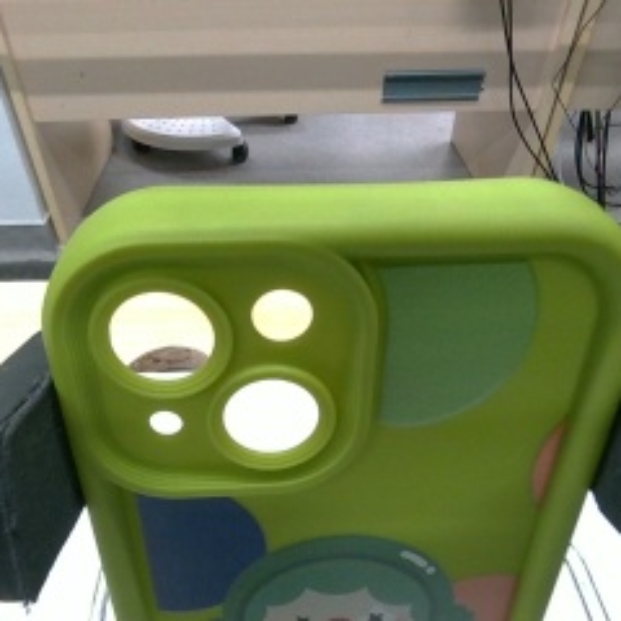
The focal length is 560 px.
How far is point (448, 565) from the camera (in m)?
0.090
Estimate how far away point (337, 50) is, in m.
1.155
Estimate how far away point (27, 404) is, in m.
0.070
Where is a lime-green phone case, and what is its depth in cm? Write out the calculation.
Location: (342, 428)
Edge pixels: (60, 399), (619, 399)
Apparent size = 619 − 60 = 559 px
Physical size ≈ 7.5 cm
Depth = focal length × physical size ÷ apparent size = 560 × 7.5 ÷ 559 = 7.5 cm
